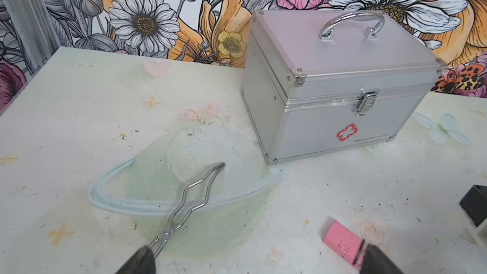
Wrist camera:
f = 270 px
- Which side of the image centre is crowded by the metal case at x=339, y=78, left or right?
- Right
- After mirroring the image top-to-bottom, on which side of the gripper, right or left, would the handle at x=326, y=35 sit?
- Right
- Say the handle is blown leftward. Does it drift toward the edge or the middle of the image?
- The middle
